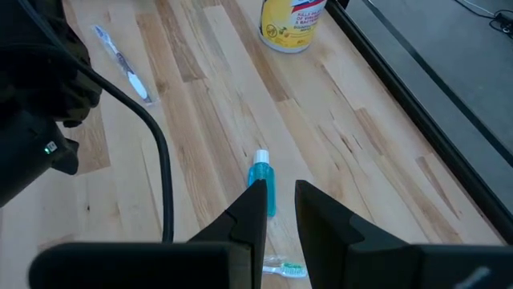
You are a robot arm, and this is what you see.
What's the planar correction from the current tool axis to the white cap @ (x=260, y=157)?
0.5 cm left / 8.8 cm down

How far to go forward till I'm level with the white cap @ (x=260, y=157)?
24.0 cm

